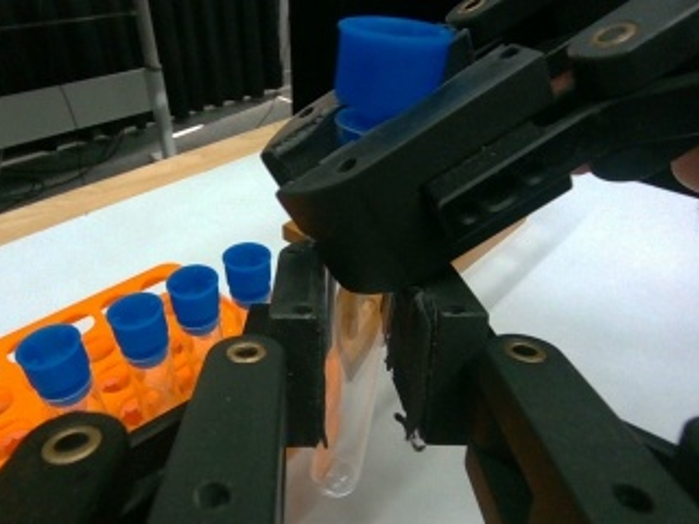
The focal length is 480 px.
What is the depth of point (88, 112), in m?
1.621
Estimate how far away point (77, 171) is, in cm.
189.7
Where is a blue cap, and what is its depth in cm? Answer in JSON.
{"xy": [195, 278], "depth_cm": 15.2}
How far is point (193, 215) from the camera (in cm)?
41.3
